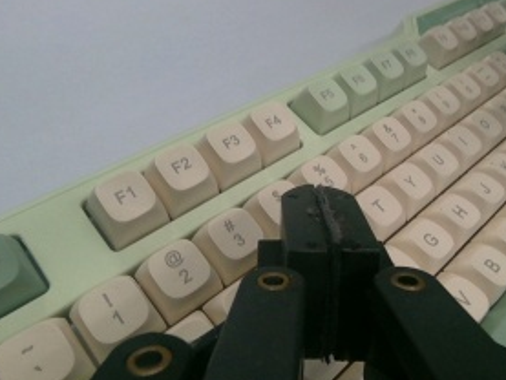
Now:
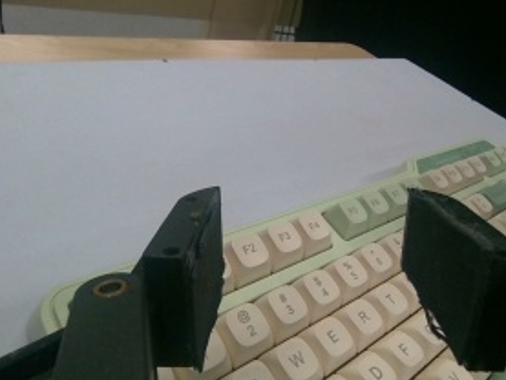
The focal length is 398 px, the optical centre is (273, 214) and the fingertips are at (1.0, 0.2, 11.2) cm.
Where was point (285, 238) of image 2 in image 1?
[233, 144]
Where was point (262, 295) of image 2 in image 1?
[202, 224]
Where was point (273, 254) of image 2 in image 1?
[216, 168]
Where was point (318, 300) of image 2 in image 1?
[278, 220]
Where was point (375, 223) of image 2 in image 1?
[359, 108]
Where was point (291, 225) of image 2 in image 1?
[240, 126]
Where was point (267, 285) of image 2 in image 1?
[212, 210]
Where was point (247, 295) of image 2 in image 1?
[184, 227]
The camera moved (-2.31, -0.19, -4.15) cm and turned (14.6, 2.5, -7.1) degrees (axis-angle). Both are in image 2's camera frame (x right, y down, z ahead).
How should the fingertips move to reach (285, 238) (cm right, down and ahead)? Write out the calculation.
In image 1: (233, 144)
Lens distortion: small
Corrected for the turn = (233, 144) rotated by (-14.6, -2.5, 7.1) degrees = (219, 240)
Disparity in x = 219 - 285 = -66 px
Pixels from centre = 219 - 273 = -54 px
Depth = (focal length * move right - pixels from centre * move ahead) / disparity = (398 * (-2.31) - (-54) * (-4.15)) / (-66) = (-919.38 - 224.1) / (-66) = -1143.48 / (-66) = 17.3 cm
Right of the camera = (x - centre x) * depth / focal length = (285 - 273) * 17.3 / 398 = 0.5 cm
Down from the camera = (y - centre y) * depth / focal length = (238 - 214) * 17.3 / 398 = 1.0 cm
From the fingertips = (right, down, depth) - fingertips = (0.5, 1.0, 17.3) - (1.0, 0.2, 11.2) = (-0.5, 0.8, 6.1) cm
Between the fingers? no
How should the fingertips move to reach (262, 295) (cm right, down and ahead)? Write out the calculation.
In image 1: (202, 224)
Lens distortion: small
Corrected for the turn = (202, 224) rotated by (-14.6, -2.5, 7.1) degrees = (174, 318)
Disparity in x = 174 - 262 = -88 px
Pixels from centre = 174 - 273 = -99 px
Depth = (focal length * move right - pixels from centre * move ahead) / disparity = (398 * (-2.31) - (-99) * (-4.15)) / (-88) = (-919.38 - 410.85) / (-88) = -1330.23 / (-88) = 15.1 cm
Right of the camera = (x - centre x) * depth / focal length = (262 - 273) * 15.1 / 398 = -0.4 cm
Down from the camera = (y - centre y) * depth / focal length = (295 - 214) * 15.1 / 398 = 3.1 cm
From the fingertips = (right, down, depth) - fingertips = (-0.4, 3.1, 15.1) - (1.0, 0.2, 11.2) = (-1.4, 2.9, 3.9) cm
Between the fingers? no
